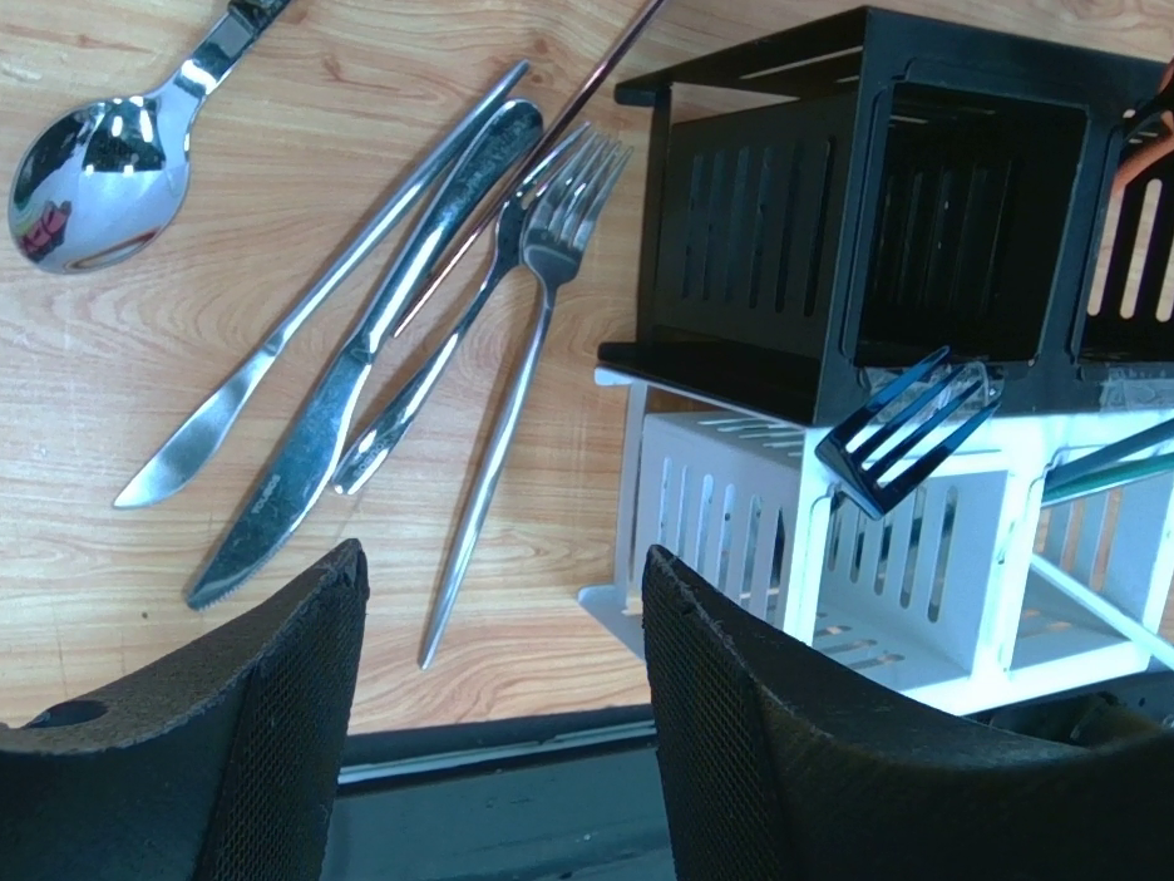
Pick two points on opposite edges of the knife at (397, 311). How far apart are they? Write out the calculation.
Real size ≈ 21.7 cm
Edges: (223, 596), (527, 102)
Apparent size = sqrt((527 - 223)^2 + (596 - 102)^2) = 580 px
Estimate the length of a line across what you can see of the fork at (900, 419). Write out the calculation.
Real size ≈ 2.7 cm
Edges: (877, 394), (941, 463)
Apparent size = sqrt((941 - 877)^2 + (463 - 394)^2) = 94 px
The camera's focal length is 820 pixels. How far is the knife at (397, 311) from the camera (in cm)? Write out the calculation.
Distance = focal length * real size / apparent size = 820 * 21.7 / 580 = 30.7 cm
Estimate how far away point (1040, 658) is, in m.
0.296
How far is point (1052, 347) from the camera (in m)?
0.255
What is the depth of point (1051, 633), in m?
0.316
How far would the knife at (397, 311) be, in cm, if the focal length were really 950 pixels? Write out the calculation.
Distance = focal length * real size / apparent size = 950 * 21.7 / 580 = 35.5 cm
